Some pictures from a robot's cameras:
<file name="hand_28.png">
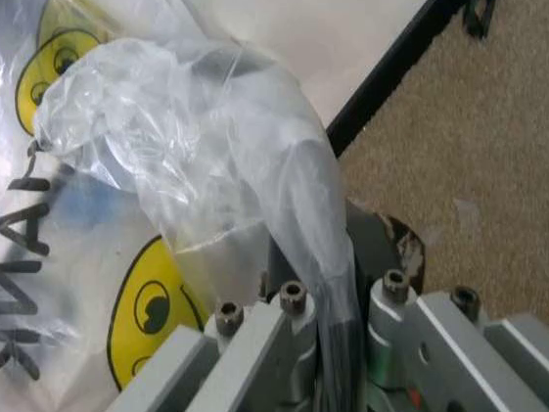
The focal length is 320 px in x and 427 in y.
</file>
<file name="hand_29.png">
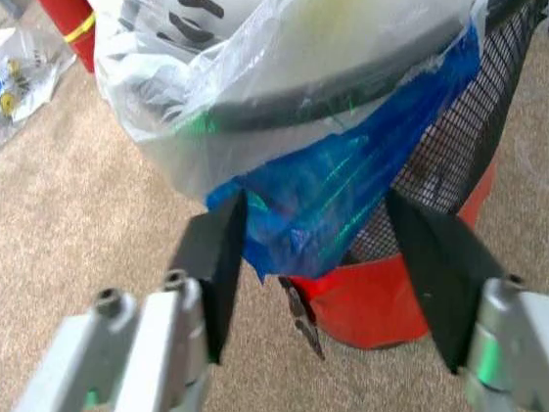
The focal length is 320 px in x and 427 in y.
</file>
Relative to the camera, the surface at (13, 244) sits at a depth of 622 mm.
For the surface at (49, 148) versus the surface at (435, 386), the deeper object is the surface at (49, 148).
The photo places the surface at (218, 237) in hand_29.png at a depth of 101 mm.
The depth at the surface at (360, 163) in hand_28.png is 507 mm.
